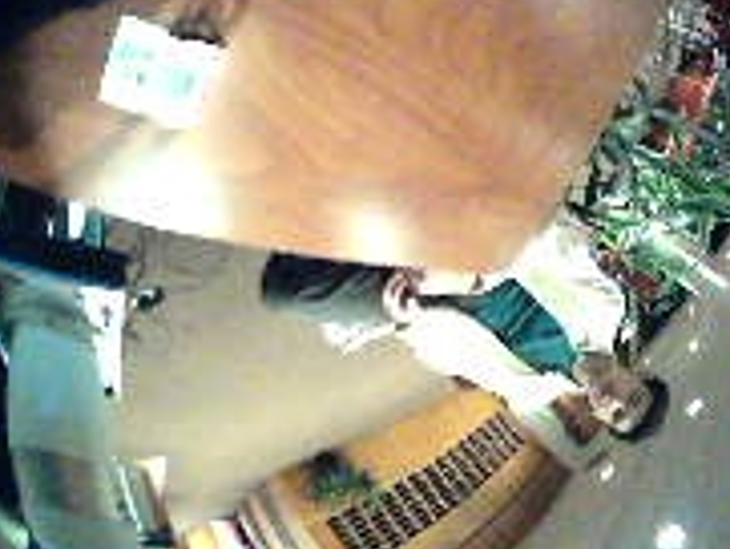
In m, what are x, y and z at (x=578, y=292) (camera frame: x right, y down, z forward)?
(0.557, 0.083, 0.711)

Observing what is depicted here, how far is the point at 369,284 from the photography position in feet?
2.389

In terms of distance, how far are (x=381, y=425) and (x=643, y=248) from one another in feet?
15.705

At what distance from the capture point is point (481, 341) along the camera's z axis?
788mm

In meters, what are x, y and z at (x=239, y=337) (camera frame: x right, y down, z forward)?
(-0.613, 0.332, 1.508)

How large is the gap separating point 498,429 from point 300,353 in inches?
200.82

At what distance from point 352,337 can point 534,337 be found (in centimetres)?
88.4

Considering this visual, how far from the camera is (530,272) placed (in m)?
0.732

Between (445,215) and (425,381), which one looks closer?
(445,215)

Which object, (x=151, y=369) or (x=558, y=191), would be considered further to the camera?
(x=151, y=369)

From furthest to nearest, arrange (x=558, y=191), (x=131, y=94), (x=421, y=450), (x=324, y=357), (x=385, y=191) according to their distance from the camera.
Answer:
(x=421, y=450), (x=324, y=357), (x=558, y=191), (x=385, y=191), (x=131, y=94)

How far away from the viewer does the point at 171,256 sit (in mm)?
998

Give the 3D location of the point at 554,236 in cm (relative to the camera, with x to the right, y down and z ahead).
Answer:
(49.5, -7.4, 70.9)

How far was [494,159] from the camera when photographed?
242 millimetres

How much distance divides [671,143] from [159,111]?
5331 mm

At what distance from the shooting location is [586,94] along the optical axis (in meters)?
0.251

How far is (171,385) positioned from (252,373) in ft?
1.528

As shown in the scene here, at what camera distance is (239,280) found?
124.2cm

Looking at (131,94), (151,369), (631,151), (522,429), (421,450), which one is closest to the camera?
(131,94)

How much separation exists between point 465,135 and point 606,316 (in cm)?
80.5

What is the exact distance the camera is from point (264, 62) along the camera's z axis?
10.9cm

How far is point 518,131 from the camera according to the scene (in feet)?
0.760

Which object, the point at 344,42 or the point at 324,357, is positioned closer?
the point at 344,42
